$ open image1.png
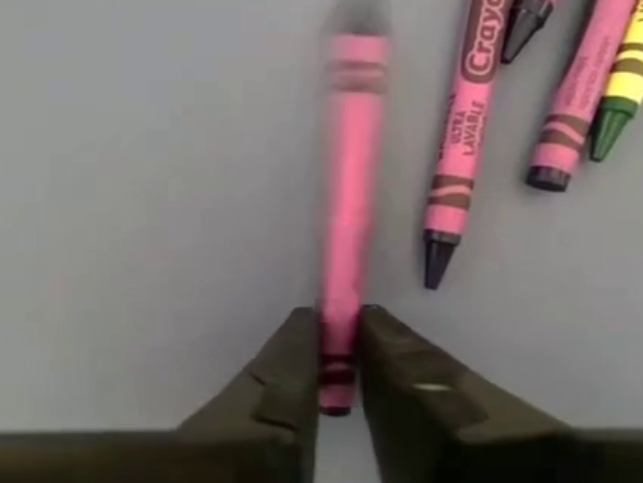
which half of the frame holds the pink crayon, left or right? right
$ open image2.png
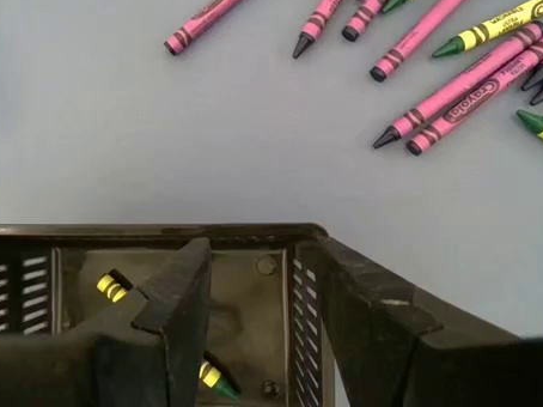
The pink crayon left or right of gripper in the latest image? right
